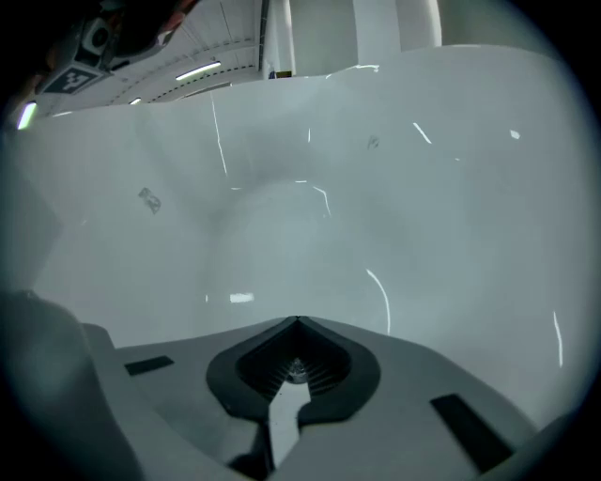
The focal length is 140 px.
How far off is point (x=273, y=178) from whoever took this picture (cm)?
Roughly 54.6 centimetres
hey which is further back, point (x=282, y=178) or point (x=298, y=109)
Point (x=282, y=178)
Point (x=298, y=109) is how far from point (x=273, y=178) (cm)?
Roughly 27.3 centimetres
